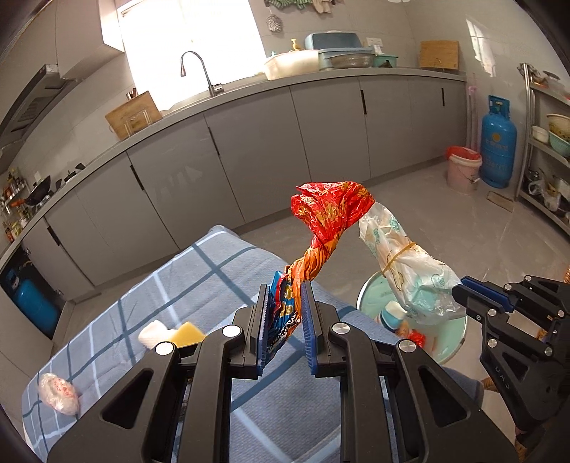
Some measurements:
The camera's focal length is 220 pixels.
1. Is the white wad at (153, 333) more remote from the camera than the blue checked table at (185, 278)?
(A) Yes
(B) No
B
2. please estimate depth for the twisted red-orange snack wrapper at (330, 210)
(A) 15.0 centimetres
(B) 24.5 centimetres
A
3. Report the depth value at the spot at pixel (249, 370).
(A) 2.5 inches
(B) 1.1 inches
A
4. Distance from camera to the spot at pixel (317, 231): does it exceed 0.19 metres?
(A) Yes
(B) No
B
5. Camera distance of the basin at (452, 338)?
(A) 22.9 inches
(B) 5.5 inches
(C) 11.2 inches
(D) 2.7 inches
C
